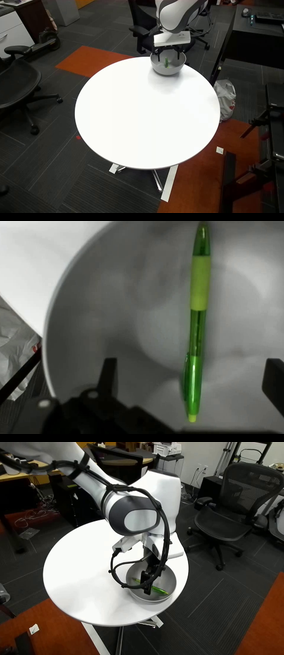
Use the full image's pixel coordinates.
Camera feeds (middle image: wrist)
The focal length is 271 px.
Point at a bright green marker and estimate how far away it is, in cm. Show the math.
Location: (196, 329)
Opposite edges: (188, 421), (204, 221)
Size in the image = √((204 − 188)² + (421 − 221)²) = 201 px
Actual size ≈ 13.5 cm
Distance = focal length × actual size / size in the image = 271 × 13.5 / 201 = 18.2 cm
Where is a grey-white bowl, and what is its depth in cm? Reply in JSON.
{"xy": [122, 296], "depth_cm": 17.1}
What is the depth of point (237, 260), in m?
0.172
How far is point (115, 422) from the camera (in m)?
0.090
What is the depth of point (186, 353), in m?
0.197
